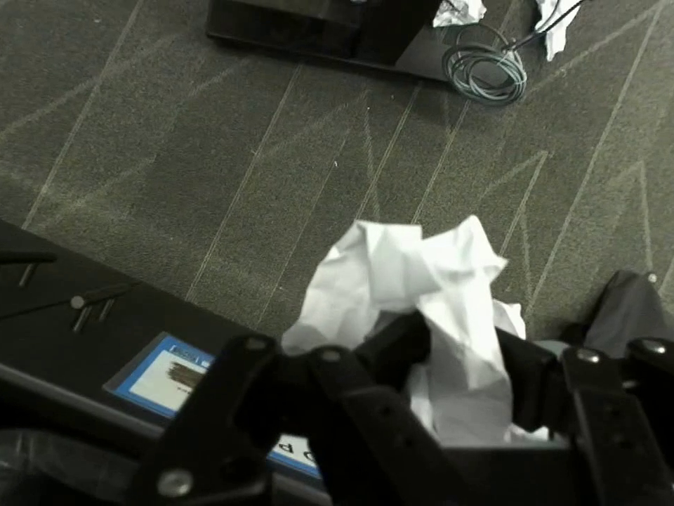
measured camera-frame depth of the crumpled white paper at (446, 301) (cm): 14.7
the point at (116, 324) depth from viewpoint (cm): 49.7
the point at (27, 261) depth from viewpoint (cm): 46.4
